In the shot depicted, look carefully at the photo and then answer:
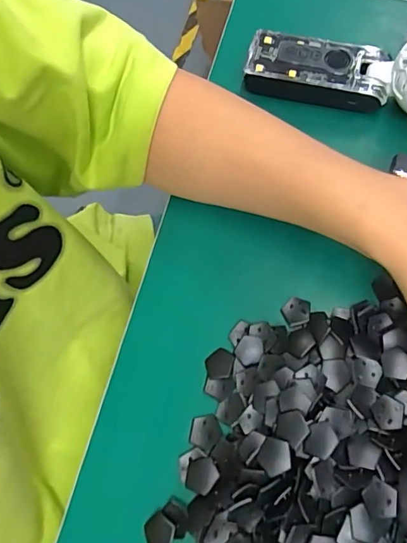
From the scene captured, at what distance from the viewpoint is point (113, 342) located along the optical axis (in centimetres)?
46.2

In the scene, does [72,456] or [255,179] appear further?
[72,456]

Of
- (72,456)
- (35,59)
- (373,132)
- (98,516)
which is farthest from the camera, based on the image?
(72,456)

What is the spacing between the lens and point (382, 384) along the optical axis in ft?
0.920

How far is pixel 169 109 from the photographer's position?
11.52 inches

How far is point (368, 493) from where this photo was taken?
0.253 m

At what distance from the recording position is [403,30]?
0.368m

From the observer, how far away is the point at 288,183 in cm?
26.9

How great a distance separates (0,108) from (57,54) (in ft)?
0.140

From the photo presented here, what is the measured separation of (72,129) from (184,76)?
0.080 m

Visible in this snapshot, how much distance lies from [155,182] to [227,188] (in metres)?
0.059

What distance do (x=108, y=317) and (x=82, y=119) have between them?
0.199 metres

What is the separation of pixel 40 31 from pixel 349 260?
0.758 feet

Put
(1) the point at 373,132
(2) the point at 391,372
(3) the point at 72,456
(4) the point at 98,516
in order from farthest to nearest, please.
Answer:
(3) the point at 72,456
(4) the point at 98,516
(1) the point at 373,132
(2) the point at 391,372

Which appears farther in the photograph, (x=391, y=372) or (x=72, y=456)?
(x=72, y=456)

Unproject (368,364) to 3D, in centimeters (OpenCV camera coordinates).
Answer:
(10.0, 5.5, 28.4)

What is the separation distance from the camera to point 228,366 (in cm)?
30.7

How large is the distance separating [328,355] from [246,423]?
62 mm

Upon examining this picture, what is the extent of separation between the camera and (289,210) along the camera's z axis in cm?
28.3

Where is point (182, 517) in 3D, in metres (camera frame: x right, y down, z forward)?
(-0.009, 0.133, 0.288)

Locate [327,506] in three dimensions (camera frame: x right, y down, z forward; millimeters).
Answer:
(66, 120, 258)

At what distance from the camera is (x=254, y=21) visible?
43.6 cm
